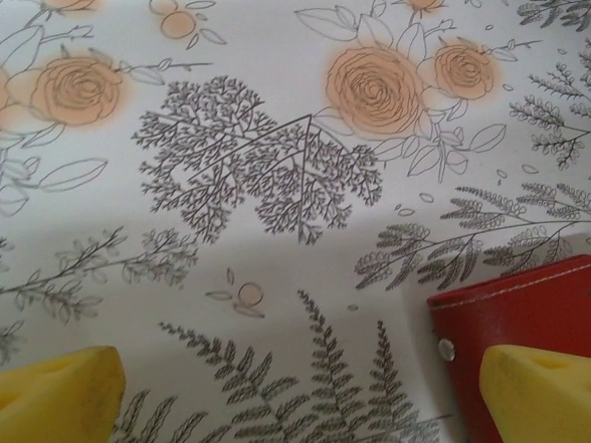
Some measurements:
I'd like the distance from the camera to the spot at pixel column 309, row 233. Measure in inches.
5.2

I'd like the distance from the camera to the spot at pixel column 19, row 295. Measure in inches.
4.6

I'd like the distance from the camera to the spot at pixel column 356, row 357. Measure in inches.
4.9

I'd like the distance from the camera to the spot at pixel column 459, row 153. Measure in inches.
5.9

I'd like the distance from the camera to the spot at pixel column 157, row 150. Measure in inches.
5.2

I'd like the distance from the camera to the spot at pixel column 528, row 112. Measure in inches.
6.3

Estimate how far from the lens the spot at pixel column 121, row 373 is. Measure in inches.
3.6

